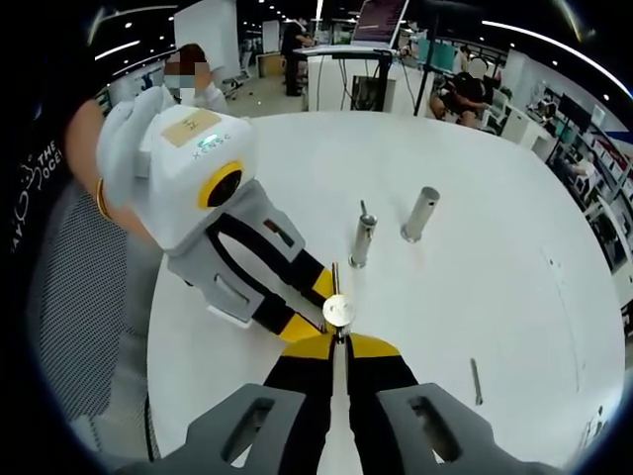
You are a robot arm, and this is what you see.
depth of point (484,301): 18.2 centimetres
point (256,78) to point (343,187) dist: 510.2 centimetres
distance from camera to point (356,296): 18.9 centimetres
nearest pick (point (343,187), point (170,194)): point (170,194)
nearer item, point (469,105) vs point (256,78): point (469,105)
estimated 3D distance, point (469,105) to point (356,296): 244.6 centimetres
